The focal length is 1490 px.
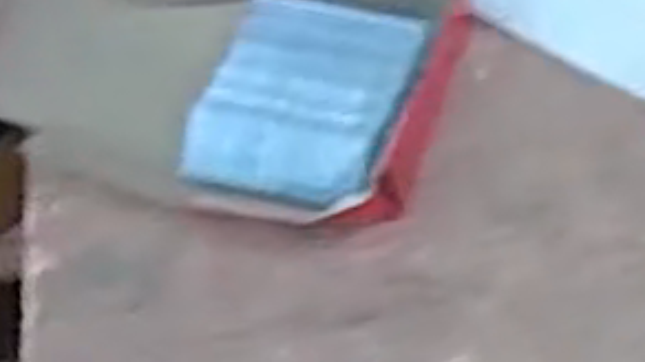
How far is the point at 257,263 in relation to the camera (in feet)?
2.181

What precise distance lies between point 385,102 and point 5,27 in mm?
190

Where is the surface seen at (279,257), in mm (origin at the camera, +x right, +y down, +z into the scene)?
(-19, 34, 665)

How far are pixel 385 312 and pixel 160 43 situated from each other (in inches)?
7.24

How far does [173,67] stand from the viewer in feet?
2.388

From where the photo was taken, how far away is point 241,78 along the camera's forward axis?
70.5cm

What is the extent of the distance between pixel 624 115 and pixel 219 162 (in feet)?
0.607

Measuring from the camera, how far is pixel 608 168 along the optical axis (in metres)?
0.664

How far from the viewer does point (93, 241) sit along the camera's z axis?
2.210ft

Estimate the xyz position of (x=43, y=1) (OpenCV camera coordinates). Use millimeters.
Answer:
(-136, -88, 751)

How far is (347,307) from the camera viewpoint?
2.142ft

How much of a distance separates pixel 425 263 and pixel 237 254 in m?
0.083

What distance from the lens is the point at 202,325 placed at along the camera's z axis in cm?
65.4

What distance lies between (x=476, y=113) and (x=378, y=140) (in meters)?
0.047

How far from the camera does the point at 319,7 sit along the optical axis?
2.364 ft

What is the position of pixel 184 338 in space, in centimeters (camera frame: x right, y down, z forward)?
(-5.9, 6.8, 65.2)

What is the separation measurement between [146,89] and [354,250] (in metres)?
0.134

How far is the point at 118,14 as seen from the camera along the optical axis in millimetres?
746
